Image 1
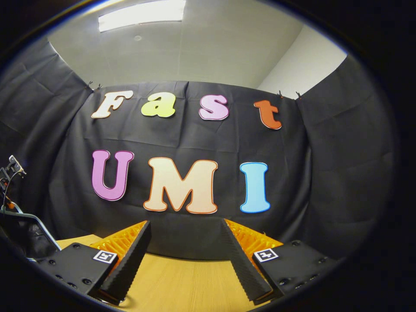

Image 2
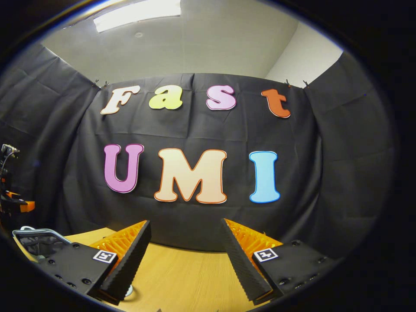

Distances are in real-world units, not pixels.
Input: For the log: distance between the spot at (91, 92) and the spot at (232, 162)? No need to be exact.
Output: Roughly 1.37 meters
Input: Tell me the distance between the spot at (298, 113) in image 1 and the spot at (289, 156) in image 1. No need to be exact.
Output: Roughly 0.48 meters
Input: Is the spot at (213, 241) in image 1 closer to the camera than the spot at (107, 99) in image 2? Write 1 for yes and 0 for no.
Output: 1
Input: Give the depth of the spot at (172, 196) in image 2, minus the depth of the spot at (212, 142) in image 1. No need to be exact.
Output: -0.14 meters
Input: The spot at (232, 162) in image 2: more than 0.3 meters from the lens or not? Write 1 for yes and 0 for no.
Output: 1
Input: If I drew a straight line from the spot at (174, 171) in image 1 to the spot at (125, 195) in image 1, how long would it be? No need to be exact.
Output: Roughly 0.28 meters
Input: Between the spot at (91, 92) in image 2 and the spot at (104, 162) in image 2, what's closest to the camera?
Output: The spot at (104, 162) in image 2
